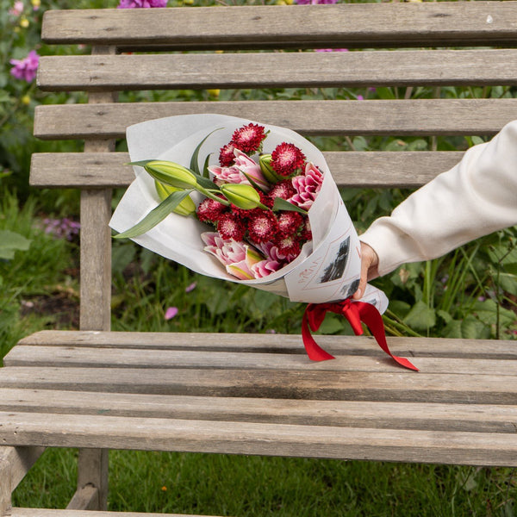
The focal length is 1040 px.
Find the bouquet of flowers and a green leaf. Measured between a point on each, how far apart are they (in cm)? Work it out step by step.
Bouquet of flowers: at (247, 214), depth ≈ 168.0 cm
Green leaf: at (155, 215), depth ≈ 161.0 cm
Offset in the image plane ≈ 14.2 cm
Depth offset = 168.0 - 161.0 = 7.0 cm
Straight-line distance = sqrt(offset in the image plane^2 + depth offset^2) = sqrt(14.2^2 + 7.0^2) = 15.8 cm
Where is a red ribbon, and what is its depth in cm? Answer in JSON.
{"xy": [354, 321], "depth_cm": 184.2}
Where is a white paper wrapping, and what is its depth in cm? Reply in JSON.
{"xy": [182, 233], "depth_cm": 175.3}
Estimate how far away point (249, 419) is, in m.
1.68
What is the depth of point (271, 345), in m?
2.03
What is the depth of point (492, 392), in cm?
175.5
